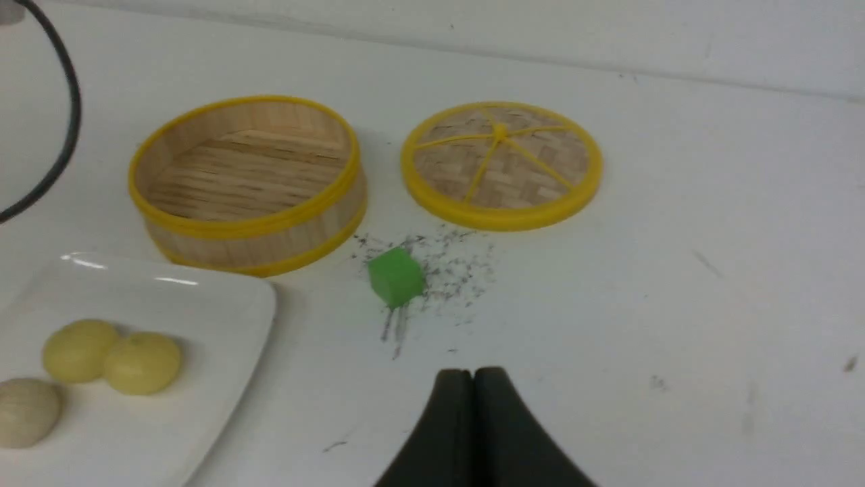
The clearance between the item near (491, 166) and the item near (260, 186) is 0.05 metres.
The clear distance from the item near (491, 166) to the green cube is 0.09 metres.
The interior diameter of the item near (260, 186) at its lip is 0.21 metres.
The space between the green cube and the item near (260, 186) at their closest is 0.07 metres.
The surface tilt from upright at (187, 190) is 86°.
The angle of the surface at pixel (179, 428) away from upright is 88°.
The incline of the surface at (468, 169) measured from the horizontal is 16°.
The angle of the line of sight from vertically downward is 47°.
